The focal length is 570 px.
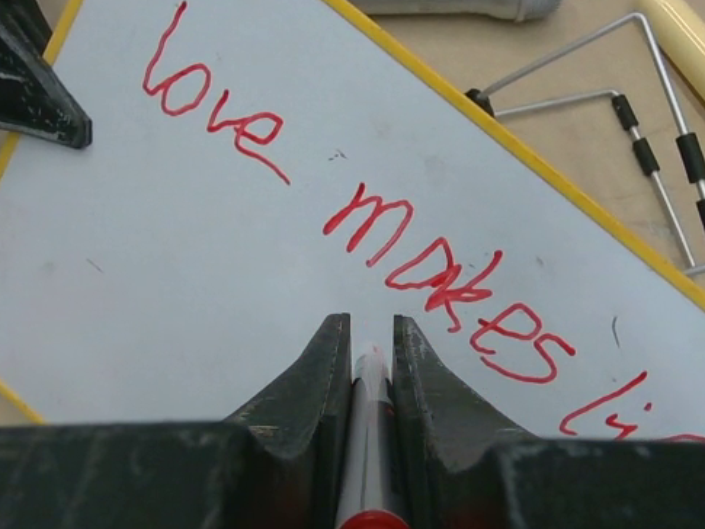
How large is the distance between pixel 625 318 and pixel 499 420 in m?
0.161

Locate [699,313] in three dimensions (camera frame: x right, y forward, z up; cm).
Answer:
(13.5, 21.4, -1.9)

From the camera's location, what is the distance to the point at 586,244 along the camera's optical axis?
220 mm

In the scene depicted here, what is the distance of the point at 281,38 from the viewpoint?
0.755 ft

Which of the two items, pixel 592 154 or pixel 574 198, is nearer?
pixel 574 198

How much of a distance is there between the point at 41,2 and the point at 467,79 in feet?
1.098

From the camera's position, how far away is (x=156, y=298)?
0.911 feet

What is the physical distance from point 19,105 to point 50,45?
0.030m

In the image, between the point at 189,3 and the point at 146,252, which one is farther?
the point at 146,252

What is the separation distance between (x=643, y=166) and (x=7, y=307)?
0.407 m

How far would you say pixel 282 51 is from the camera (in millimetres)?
231

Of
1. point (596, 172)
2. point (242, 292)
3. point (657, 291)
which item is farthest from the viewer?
point (596, 172)

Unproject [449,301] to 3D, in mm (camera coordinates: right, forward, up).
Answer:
(41, 237, -15)

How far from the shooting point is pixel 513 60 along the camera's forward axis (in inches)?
16.85

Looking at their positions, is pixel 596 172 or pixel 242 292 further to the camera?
pixel 596 172

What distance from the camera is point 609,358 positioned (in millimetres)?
226

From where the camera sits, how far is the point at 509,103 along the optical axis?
0.417 m

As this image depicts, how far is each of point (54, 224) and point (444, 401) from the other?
249 millimetres

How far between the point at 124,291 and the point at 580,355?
0.691 feet

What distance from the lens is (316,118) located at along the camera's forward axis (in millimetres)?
234

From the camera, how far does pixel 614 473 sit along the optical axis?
0.033 metres

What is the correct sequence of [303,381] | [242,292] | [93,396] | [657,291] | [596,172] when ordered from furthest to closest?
[596,172]
[93,396]
[242,292]
[657,291]
[303,381]

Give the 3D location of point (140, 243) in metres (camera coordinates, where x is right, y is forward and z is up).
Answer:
(-0.099, 0.270, 0.010)
